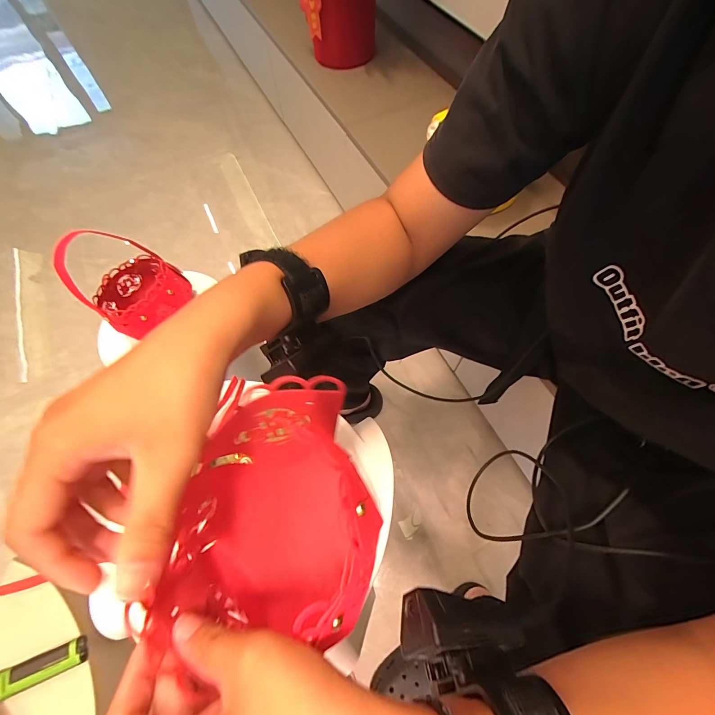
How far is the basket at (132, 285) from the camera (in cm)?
50.3
